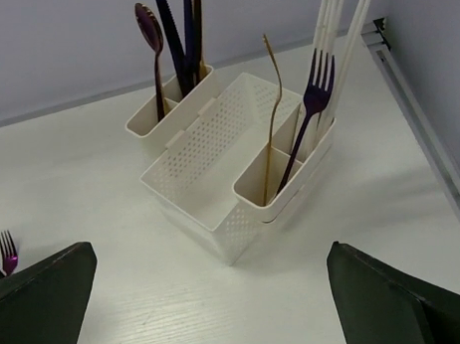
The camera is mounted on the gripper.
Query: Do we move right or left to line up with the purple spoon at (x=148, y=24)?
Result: Left.
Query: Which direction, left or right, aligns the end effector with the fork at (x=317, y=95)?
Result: Right.
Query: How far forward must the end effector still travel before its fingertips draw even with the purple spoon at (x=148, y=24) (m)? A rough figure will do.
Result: 0.34 m.
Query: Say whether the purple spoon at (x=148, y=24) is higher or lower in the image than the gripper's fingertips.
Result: Higher.
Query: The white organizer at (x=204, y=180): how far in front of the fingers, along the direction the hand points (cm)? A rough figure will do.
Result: 30 cm.
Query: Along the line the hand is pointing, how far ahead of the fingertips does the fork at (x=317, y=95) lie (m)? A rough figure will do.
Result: 0.21 m.
